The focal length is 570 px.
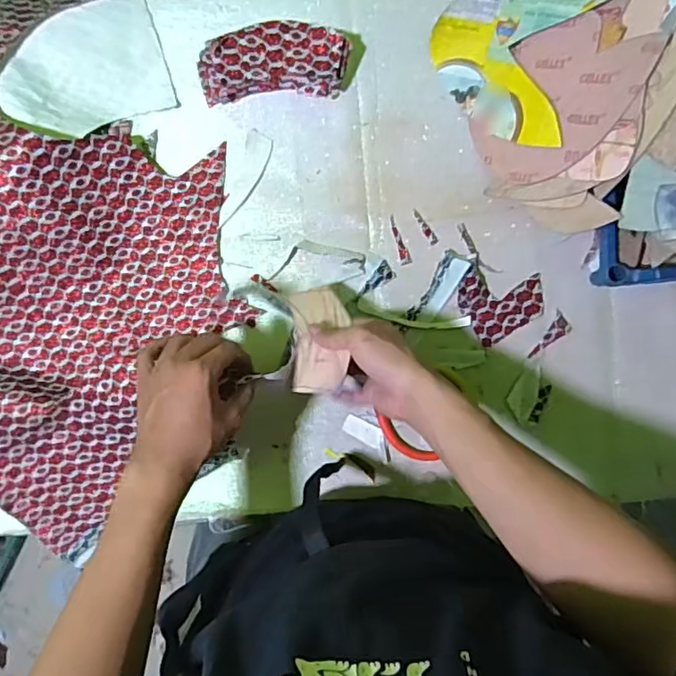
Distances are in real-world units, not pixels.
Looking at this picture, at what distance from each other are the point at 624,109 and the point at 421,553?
0.453m

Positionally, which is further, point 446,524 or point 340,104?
point 340,104

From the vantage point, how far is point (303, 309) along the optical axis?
0.593m

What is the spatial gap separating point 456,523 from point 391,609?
0.203 meters

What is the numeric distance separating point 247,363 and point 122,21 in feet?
1.364

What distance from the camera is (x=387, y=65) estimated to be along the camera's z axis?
25.65 inches

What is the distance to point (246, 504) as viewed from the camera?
64.5cm

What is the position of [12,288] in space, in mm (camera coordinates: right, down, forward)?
(-352, -53, 593)

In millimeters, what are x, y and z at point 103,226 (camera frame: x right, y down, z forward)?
(-261, -123, 617)

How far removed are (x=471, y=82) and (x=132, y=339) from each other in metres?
0.469

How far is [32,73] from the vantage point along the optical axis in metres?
0.600

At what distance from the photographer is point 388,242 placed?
0.657 meters

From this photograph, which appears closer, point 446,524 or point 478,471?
point 478,471

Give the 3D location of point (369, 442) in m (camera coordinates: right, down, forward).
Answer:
(0.034, 0.122, 0.657)

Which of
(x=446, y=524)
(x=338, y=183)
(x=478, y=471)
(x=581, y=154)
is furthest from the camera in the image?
(x=338, y=183)

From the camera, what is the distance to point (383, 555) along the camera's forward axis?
0.433 meters

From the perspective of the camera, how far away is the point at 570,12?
0.586 metres

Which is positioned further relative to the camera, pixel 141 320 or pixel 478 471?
pixel 141 320

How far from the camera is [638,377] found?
0.693 metres

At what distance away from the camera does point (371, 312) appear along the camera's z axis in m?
0.653

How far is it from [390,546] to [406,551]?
0.014 metres

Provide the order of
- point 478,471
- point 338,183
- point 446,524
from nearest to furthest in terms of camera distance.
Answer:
1. point 478,471
2. point 446,524
3. point 338,183

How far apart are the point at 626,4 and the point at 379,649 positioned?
60.6 centimetres
